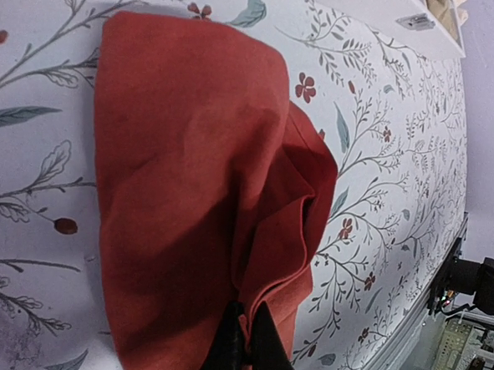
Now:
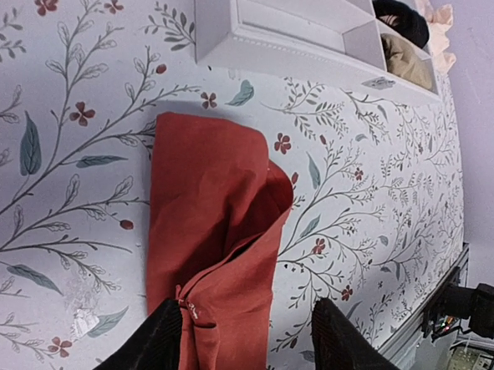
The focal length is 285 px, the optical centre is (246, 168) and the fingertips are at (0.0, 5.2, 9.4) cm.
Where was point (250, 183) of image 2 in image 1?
[271, 133]
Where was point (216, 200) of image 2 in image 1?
[213, 165]
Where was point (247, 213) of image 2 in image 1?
[265, 184]
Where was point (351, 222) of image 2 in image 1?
[378, 195]
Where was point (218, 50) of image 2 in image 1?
out of view
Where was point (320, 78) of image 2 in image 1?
[350, 3]
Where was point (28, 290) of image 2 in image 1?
out of view
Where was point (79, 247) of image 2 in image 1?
out of view
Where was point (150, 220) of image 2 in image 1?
[100, 211]
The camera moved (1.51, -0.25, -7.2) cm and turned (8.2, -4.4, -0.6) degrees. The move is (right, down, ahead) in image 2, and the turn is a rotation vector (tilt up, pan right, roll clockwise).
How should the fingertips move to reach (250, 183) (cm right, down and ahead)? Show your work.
Match in image 1: (271, 133)
Lens distortion: small
Without the rotation = (271, 133) rotated by (-8.2, 4.4, 0.6) degrees = (293, 174)
Parallax in x = 293 − 250 = 43 px
Pixels from centre = 293 − 246 = 47 px
Depth = (focal length × move right − pixels from centre × move ahead) ÷ parallax = (285 × 1.51 − 47 × (-7.2)) ÷ 43 = (430.35 − (-338.4)) ÷ 43 = 768.75 ÷ 43 = 17.9 cm
Right of the camera = (x − centre x) × depth ÷ focal length = (250 − 246) × 17.9 ÷ 285 = 0.3 cm
Down from the camera = (y − centre y) × depth ÷ focal length = (183 − 168) × 17.9 ÷ 285 = 0.9 cm
From the fingertips = (right, down, depth) − fingertips = (0.3, 0.9, 17.9) − (0.0, 5.2, 9.4) = (0.3, -4.3, 8.5) cm
Would closing now pinch that exact spot? no
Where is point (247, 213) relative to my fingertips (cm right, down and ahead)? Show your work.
Match in image 1: (265, 184)
Lens distortion: small
Without the rotation = (265, 184) rotated by (-8.2, 4.4, 0.6) degrees = (287, 226)
Parallax in x = 287 − 247 = 40 px
Pixels from centre = 287 − 246 = 41 px
Depth = (focal length × move right − pixels from centre × move ahead) ÷ parallax = (285 × 1.51 − 41 × (-7.2)) ÷ 40 = (430.35 − (-295.2)) ÷ 40 = 725.55 ÷ 40 = 18.1 cm
Right of the camera = (x − centre x) × depth ÷ focal length = (247 − 246) × 18.1 ÷ 285 = 0.1 cm
Down from the camera = (y − centre y) × depth ÷ focal length = (213 − 168) × 18.1 ÷ 285 = 2.9 cm
From the fingertips = (right, down, depth) − fingertips = (0.1, 2.9, 18.1) − (0.0, 5.2, 9.4) = (0.1, -2.3, 8.7) cm
Would closing now pinch that exact spot? no
